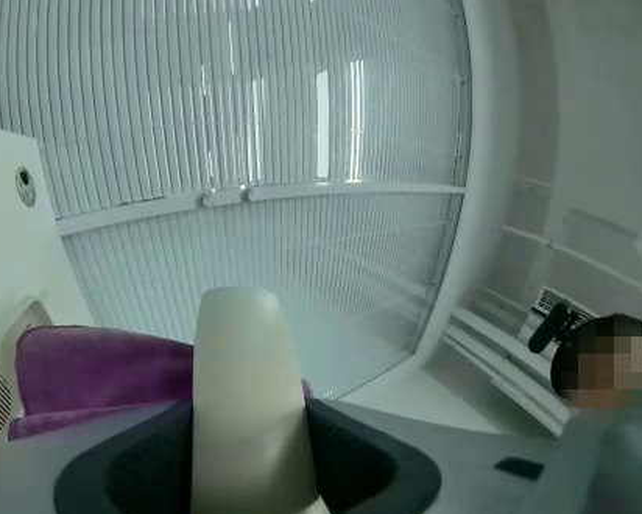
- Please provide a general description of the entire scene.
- The photo shows a pale interior with a ribbed, translucent panel crossed by a white horizontal bar. A pale, rounded part flanked by dark pieces extends into view from the bottom, with a purple cloth beside it. At the right edge, a person with dark hair and a pixelated face is partly visible near a black object and white ledges.
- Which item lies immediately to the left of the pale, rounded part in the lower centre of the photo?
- A purple cloth lies immediately to the left of the pale, rounded part.
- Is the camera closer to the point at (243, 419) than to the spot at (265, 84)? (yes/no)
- yes
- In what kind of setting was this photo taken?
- It was taken indoors, in a space with plain white walls.
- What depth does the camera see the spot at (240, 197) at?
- 51.9 cm
